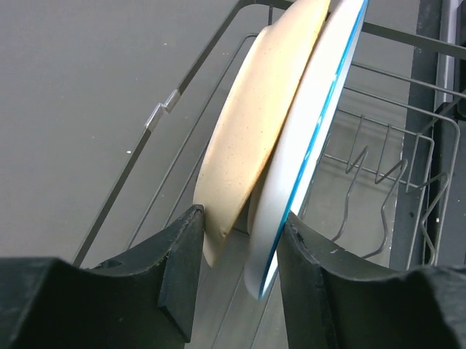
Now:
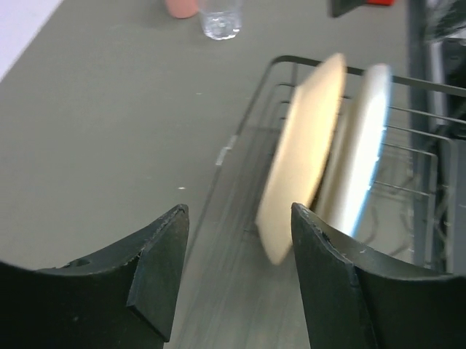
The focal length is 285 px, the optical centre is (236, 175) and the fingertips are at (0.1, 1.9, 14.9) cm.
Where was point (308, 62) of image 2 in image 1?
[282, 3]
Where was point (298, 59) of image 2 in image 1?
[274, 1]
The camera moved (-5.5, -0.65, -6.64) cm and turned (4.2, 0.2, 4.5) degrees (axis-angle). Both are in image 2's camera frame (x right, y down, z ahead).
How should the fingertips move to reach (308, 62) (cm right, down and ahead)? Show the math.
Match in image 1: (282, 3)
Lens distortion: small
With the camera's turn undone = (282, 3) rotated by (-4.2, -0.2, -4.5) degrees = (267, 28)
Disparity in x = 267 - 308 = -41 px
Pixels from centre = 267 - 236 = 31 px
Depth = (focal length * move right - pixels from centre * move ahead) / disparity = (285 * (-5.5) - 31 * (-6.64)) / (-41) = (-1567.5 - (-205.84)) / (-41) = -1361.66 / (-41) = 33.2 cm
Right of the camera = (x - centre x) * depth / focal length = (308 - 236) * 33.2 / 285 = 8.4 cm
Down from the camera = (y - centre y) * depth / focal length = (62 - 175) * 33.2 / 285 = -13.2 cm
Offset = (right, down, depth) - fingertips = (8.4, -13.2, 33.2) - (0.1, 1.9, 14.9) = (8.3, -15.1, 18.3) cm
Would the fingertips close on that exact spot? no
